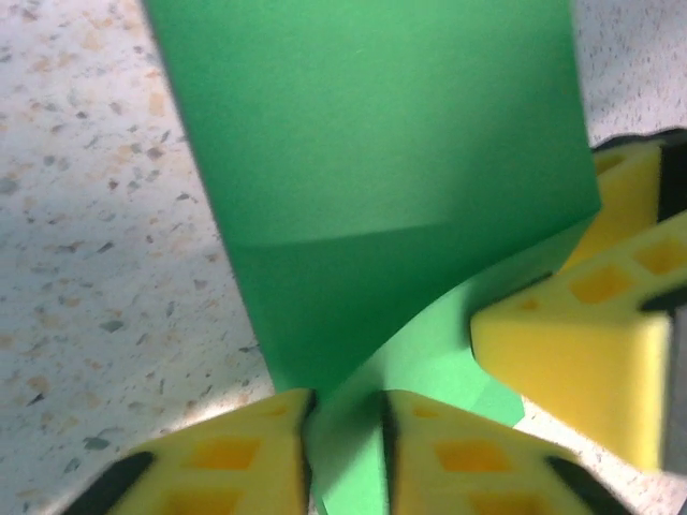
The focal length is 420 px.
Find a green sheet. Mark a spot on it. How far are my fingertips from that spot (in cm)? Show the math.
Where the fingertips would meet: at (349, 410), depth: about 9.3 cm
Green sheet: at (388, 145), depth: about 10.5 cm
Ahead = object depth - fingertip depth = 10.5 - 9.3 = 1.2 cm
Right of the fingertips: about 1.0 cm
Down from the fingertips: about -6.2 cm
Straight-line distance = sqrt(ahead^2 + right^2 + down^2) = sqrt(1.2^2 + 1.0^2 + (-6.2)^2) = 6.4 cm
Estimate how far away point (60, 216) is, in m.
0.09
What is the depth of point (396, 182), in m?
0.11
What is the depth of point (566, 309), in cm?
8.3
